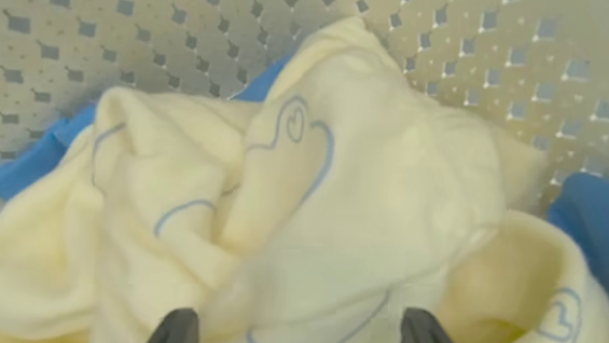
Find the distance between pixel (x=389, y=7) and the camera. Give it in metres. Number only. 0.163
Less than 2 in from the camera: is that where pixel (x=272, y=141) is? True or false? False
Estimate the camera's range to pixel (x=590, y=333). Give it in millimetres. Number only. 102
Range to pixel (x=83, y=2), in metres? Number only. 0.158
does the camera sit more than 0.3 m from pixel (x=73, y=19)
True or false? False
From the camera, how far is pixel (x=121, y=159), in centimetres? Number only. 11.1
